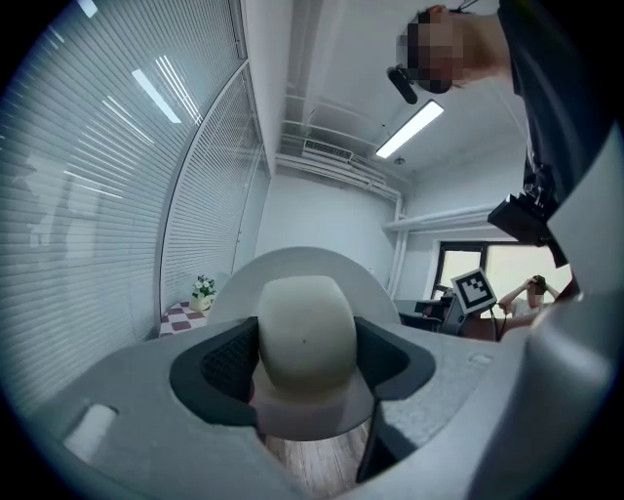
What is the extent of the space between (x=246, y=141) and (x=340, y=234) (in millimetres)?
2555

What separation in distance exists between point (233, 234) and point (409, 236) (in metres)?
3.49

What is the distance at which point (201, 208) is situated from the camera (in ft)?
2.69

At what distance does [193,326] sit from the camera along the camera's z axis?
1.708 ft

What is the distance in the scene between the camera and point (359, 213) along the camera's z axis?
10.899ft

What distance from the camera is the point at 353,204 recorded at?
3.30 m

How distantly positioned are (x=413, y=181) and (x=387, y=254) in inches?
75.28

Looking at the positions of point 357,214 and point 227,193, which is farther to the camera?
point 357,214

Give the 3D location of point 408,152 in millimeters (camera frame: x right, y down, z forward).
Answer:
(1958, -1862, 2260)

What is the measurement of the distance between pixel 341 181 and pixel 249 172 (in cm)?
239.2

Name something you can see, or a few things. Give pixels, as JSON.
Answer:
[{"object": "white plate", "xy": [331, 266]}, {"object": "food", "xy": [304, 321]}]

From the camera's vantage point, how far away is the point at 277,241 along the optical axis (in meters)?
2.94

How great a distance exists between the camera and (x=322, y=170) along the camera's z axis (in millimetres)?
2743

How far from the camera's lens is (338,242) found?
322.2cm

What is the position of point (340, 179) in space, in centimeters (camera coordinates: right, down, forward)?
(68.0, -143.5, 287.9)

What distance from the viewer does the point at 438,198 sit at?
2235 millimetres

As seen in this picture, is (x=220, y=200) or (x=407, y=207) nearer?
(x=220, y=200)

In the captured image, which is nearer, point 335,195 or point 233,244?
point 233,244
